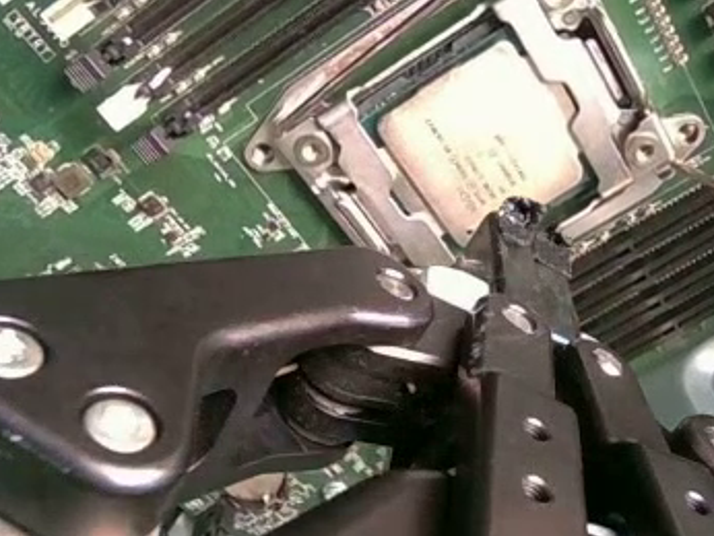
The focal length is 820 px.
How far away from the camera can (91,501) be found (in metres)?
0.07

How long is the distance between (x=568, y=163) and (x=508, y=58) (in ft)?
0.10

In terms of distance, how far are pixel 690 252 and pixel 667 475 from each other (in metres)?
0.14

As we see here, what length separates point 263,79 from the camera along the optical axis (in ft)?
0.67

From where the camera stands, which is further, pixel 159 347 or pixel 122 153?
pixel 122 153

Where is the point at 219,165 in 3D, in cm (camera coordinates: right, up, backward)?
(-3.4, 2.6, -21.4)

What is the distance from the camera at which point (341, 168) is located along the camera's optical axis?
8.09 inches

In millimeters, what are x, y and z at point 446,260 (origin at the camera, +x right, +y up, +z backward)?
(24, 2, -216)

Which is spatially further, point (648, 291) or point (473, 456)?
point (648, 291)

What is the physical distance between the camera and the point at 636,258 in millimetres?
222

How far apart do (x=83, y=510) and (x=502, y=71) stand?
153 mm

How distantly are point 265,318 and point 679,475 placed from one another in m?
0.05

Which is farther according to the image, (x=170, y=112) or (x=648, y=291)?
(x=648, y=291)

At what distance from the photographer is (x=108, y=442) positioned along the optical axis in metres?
0.07

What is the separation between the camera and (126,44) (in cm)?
19.1

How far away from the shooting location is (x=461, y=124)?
19.9cm

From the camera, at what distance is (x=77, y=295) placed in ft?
0.28
